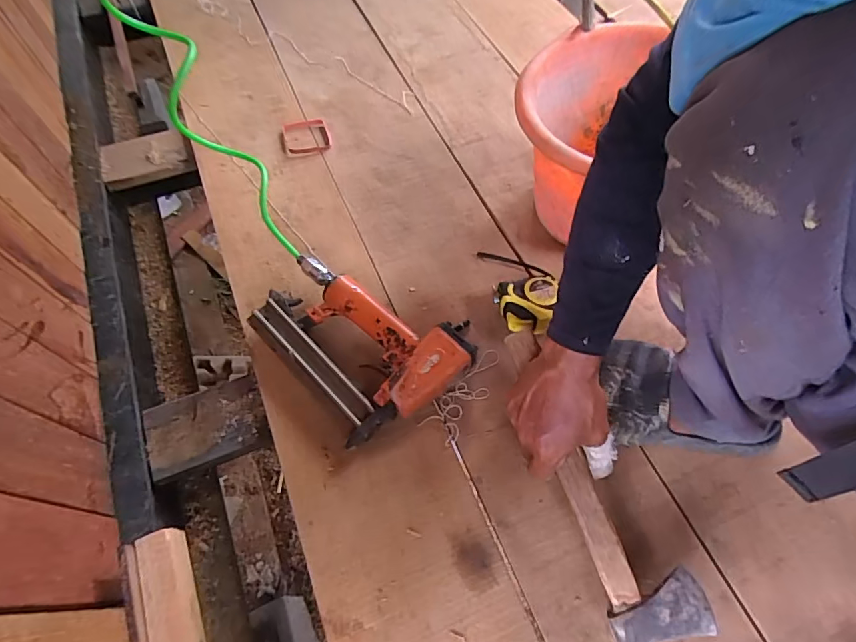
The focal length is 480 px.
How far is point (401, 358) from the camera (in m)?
0.546
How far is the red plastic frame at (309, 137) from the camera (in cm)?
78.3
